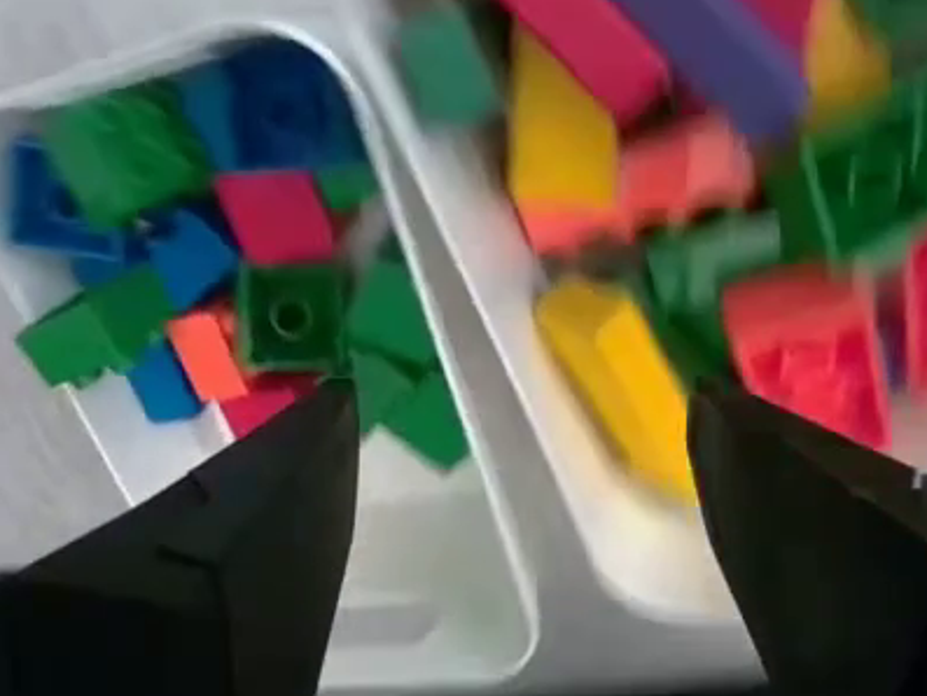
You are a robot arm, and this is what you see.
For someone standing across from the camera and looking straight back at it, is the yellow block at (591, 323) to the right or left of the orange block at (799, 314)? Right.
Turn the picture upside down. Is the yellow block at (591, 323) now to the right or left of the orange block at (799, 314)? Right.
